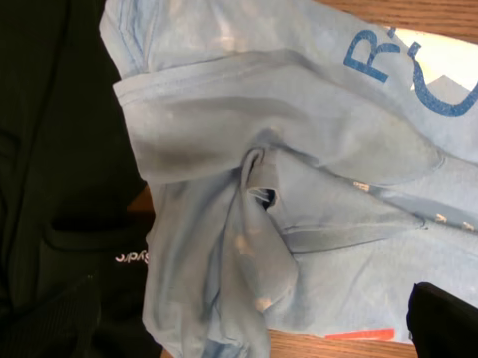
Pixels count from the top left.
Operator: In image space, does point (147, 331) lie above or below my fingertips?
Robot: Point (147, 331) appears below the fingertips in the shot.
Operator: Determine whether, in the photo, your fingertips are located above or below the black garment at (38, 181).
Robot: The fingertips appear below the black garment at (38, 181) in the photo.
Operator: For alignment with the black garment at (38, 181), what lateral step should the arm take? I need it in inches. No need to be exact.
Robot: 7 in to the left to line up with the black garment at (38, 181).
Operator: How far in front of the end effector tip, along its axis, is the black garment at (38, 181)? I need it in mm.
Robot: 152 mm from the fingertips.
